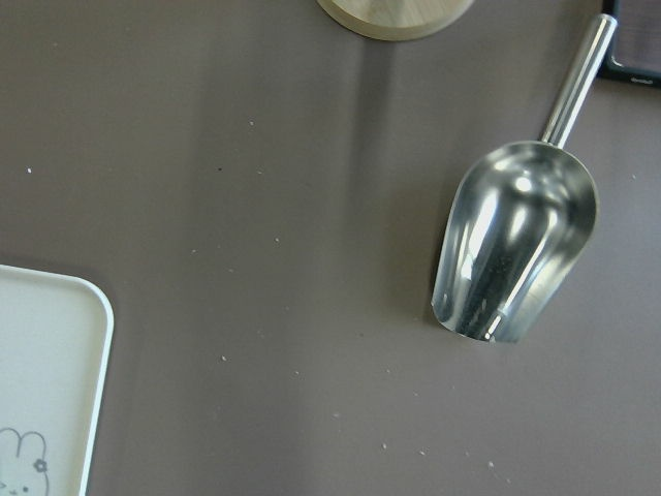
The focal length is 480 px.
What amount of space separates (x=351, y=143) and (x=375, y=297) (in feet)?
0.394

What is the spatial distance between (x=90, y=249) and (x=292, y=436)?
0.210 metres

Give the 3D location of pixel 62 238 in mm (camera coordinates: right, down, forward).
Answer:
(-207, -6, 368)

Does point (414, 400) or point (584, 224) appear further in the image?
point (414, 400)

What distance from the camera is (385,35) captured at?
0.369 m

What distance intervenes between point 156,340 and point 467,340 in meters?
0.236

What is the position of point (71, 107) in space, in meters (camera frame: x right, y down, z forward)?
(-0.203, -0.108, 0.373)

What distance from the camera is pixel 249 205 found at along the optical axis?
36.8cm

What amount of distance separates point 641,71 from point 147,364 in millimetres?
434

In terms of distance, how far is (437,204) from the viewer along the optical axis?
0.367 metres

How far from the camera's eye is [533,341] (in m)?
0.361

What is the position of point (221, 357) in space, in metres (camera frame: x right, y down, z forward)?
(-0.084, 0.084, 0.362)

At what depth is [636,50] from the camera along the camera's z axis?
0.360 meters

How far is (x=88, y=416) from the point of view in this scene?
35.5 cm

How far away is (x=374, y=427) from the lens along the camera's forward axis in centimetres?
35.9

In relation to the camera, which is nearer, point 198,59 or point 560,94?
point 560,94

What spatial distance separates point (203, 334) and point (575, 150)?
0.318 meters

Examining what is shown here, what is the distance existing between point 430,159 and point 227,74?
0.561 feet

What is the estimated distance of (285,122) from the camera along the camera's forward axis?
37.1 cm

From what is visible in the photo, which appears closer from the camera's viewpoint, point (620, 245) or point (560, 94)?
point (560, 94)

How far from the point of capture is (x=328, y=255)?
1.199 feet
